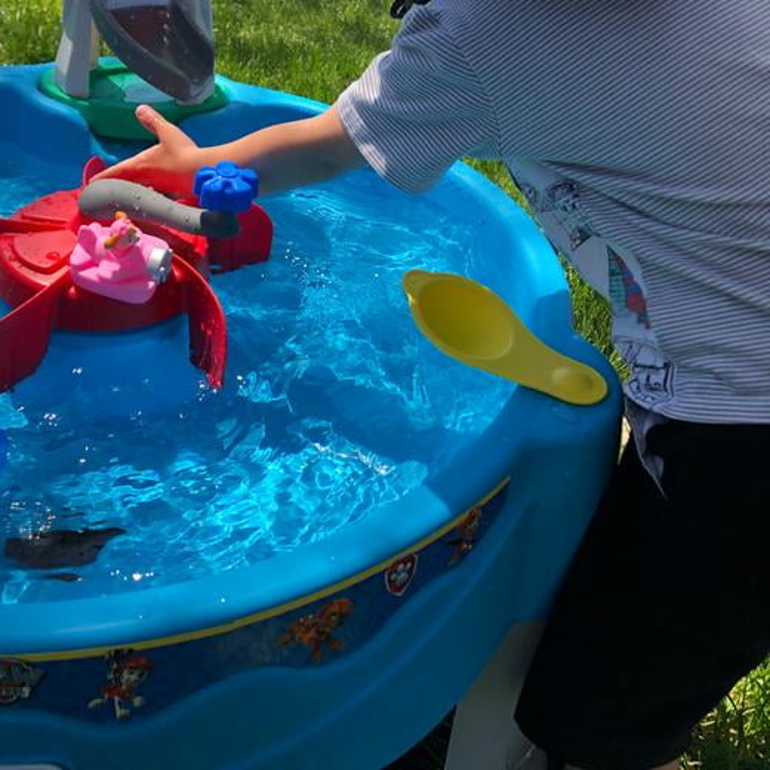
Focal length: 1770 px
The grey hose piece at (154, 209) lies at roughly 1.31 m from the camera.
